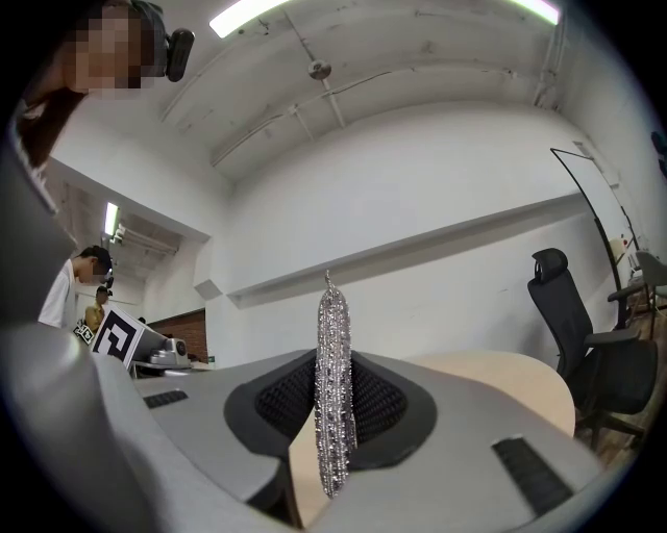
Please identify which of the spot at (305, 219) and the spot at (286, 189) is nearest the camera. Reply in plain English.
Comparing the spot at (305, 219) and the spot at (286, 189), the smaller distance from the camera belongs to the spot at (305, 219).
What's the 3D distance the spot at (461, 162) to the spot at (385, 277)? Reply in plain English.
distance from the spot at (461, 162) to the spot at (385, 277) is roughly 1070 mm
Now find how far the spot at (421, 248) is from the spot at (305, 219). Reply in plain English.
Going straight from the spot at (305, 219) to the spot at (421, 248) covers 915 mm.
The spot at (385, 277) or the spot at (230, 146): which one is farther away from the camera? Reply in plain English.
Of the spot at (385, 277) and the spot at (230, 146), the one farther from the camera is the spot at (230, 146).
